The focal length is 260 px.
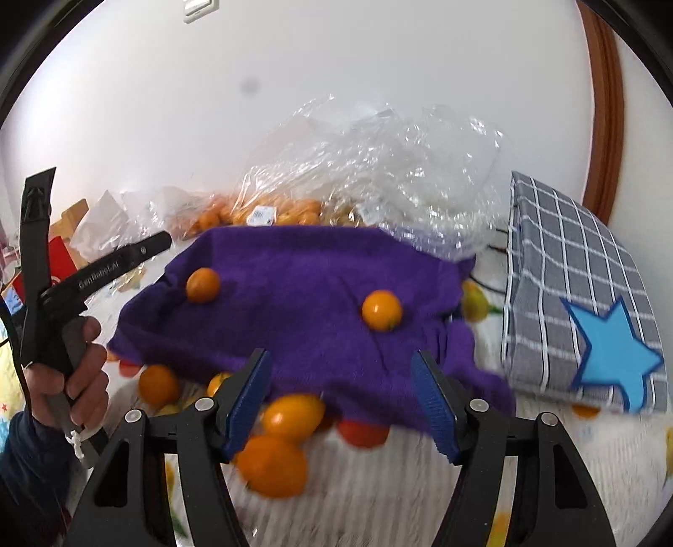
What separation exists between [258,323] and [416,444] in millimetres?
175

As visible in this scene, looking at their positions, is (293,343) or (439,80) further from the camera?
(439,80)

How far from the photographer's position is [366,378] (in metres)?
0.153

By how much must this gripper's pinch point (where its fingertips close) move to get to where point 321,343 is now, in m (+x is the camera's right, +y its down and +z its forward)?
(-0.017, 0.011, 0.086)

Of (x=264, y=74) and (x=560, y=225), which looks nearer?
(x=560, y=225)

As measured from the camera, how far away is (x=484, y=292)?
258 mm

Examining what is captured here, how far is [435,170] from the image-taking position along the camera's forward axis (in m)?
0.280

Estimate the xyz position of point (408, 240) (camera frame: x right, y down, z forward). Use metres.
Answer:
(0.075, -0.052, 0.279)

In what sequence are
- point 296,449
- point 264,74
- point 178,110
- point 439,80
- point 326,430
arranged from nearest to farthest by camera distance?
1. point 296,449
2. point 326,430
3. point 439,80
4. point 264,74
5. point 178,110

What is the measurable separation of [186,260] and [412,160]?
321mm

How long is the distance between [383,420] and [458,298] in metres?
0.117

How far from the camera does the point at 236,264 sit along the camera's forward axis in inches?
12.86

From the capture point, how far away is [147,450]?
0.050 meters

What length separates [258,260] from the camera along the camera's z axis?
0.329 m

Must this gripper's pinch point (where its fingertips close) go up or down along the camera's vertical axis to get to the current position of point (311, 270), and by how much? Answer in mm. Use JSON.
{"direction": "up", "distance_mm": 55}

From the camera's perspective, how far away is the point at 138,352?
0.651ft

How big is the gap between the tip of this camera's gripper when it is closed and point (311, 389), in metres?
0.046

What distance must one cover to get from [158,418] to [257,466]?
2.80 inches

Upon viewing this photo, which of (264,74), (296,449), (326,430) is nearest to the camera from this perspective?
(296,449)

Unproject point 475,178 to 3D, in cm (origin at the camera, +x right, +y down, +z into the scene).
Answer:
(14.9, -11.9, 24.0)

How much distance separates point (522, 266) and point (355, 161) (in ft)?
0.893

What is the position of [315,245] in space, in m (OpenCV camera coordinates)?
(-0.033, -0.052, 0.323)

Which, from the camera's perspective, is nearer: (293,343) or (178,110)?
(293,343)

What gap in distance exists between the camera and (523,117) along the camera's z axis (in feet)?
0.995

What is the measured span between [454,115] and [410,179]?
0.115m

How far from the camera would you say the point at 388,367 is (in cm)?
18.8

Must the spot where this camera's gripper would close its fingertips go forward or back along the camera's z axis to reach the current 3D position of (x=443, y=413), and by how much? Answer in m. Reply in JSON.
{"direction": "back", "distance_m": 0.057}
